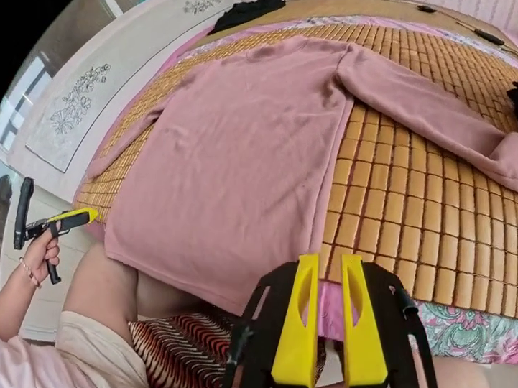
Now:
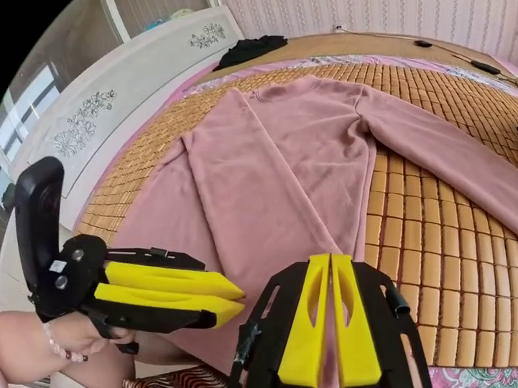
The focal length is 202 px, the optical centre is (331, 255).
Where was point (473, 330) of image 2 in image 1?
[433, 266]
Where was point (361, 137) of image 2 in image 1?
[340, 90]
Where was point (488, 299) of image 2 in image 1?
[451, 240]
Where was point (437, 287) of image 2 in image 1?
[398, 222]
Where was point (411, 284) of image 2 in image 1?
[373, 219]
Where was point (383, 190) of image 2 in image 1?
[357, 137]
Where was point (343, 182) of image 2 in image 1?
[319, 128]
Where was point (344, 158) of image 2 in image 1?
[322, 109]
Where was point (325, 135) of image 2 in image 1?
[308, 89]
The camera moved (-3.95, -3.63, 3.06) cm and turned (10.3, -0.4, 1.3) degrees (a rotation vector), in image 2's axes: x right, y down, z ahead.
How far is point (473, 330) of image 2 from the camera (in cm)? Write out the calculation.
In image 1: (433, 266)
Lens distortion: too large to triangulate
Depth by eye ≈ 19.6 cm
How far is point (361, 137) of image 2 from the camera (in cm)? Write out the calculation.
In image 1: (340, 90)
Lens distortion: too large to triangulate
Depth by eye ≈ 33.0 cm
